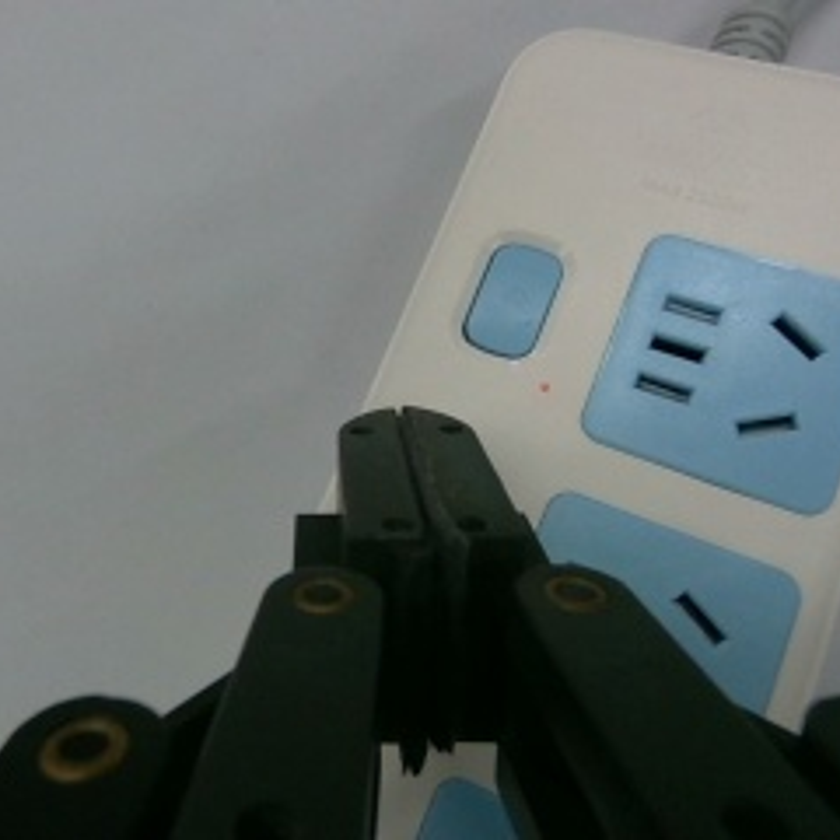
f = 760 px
**Question:** To move the strip onto the spot of the blue switch by the shortest path, which way does it go in the image, left or right?
**Answer:** left

**Question:** Which way, right or left in the image, would the blue switch be shoved if the strip were pushed straight into it?
**Answer:** left

